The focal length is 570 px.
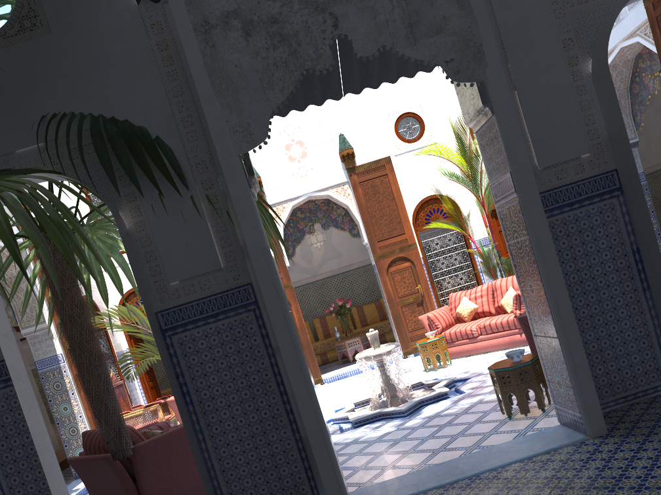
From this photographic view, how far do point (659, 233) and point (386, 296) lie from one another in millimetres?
3051

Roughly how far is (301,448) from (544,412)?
153 cm

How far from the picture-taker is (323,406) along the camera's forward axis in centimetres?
571

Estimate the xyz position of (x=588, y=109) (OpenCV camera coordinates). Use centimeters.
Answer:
(122, -64, 286)

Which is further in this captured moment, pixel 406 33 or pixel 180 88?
pixel 180 88

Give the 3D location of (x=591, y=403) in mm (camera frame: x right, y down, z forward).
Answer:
(1132, 671, 2421)

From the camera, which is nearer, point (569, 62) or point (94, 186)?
point (94, 186)

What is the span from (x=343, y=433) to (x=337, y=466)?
1.98 m

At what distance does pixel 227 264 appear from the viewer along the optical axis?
8.88ft

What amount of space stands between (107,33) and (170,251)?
1020 mm

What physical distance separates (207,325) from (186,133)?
89 centimetres

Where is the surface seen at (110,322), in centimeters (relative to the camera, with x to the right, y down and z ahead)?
(-158, 54, 409)

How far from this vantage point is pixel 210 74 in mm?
2502

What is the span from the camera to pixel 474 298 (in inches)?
250

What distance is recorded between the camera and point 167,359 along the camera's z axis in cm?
260

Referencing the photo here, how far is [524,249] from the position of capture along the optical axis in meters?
2.58

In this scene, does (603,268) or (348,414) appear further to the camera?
(348,414)

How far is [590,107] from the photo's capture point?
2858 millimetres

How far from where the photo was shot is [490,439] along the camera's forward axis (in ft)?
10.0

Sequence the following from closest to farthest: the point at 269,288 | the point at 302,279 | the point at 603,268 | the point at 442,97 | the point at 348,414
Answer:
1. the point at 269,288
2. the point at 603,268
3. the point at 348,414
4. the point at 442,97
5. the point at 302,279

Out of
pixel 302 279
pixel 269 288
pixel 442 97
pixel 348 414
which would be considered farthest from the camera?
pixel 302 279

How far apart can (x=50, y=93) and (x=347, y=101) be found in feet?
17.0

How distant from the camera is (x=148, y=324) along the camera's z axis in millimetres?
5926
